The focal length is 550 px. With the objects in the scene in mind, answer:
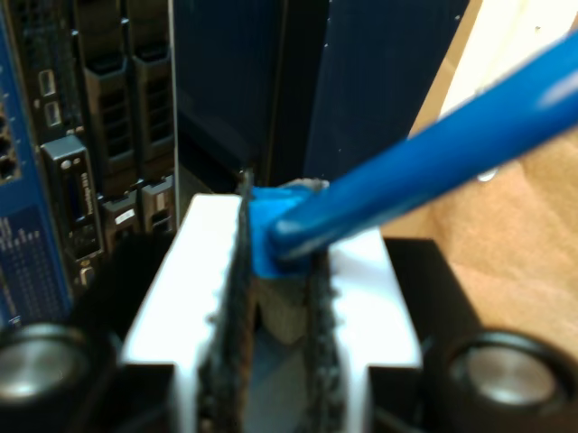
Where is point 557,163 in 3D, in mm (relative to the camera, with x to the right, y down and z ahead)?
(138, -27, 291)

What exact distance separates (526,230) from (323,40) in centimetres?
21.2

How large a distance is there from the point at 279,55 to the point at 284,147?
0.284 feet

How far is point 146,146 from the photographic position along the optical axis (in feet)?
1.129

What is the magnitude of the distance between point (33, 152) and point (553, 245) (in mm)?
290

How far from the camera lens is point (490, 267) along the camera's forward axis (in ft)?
1.097

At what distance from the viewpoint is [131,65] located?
0.307 metres

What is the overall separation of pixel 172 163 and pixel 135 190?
30 millimetres

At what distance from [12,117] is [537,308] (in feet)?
1.009

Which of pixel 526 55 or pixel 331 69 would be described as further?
pixel 331 69

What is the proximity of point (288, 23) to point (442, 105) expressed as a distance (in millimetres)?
137

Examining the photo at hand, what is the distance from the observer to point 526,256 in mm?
318

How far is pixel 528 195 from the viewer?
0.307 m

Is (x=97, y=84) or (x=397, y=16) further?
(x=397, y=16)

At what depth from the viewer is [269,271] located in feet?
0.334

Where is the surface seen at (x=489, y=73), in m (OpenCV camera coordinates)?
(0.105, -0.076, 0.299)

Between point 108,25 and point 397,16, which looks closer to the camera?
point 108,25

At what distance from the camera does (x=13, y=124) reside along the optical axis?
289 millimetres

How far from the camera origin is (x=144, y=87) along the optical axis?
1.048 feet

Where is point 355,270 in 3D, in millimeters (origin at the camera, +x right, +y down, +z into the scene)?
(9, 9, 87)

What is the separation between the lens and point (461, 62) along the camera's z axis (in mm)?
309
